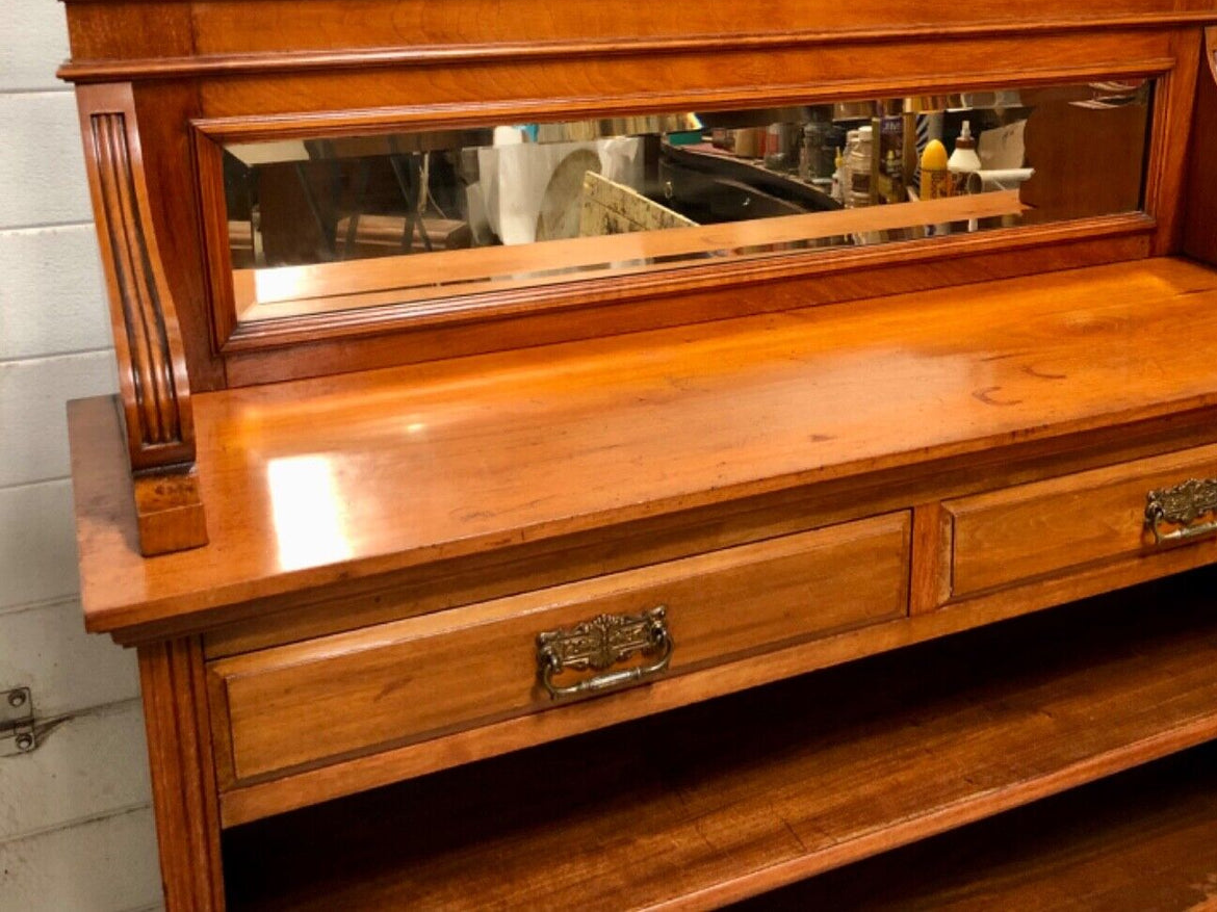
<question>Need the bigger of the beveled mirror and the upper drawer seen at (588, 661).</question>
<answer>The beveled mirror is the larger one.</answer>
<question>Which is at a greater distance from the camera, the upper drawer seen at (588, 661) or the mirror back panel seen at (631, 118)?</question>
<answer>The mirror back panel is the more distant one.</answer>
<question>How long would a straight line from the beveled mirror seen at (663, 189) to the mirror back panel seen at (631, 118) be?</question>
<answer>Roughly 8 cm in a straight line.</answer>
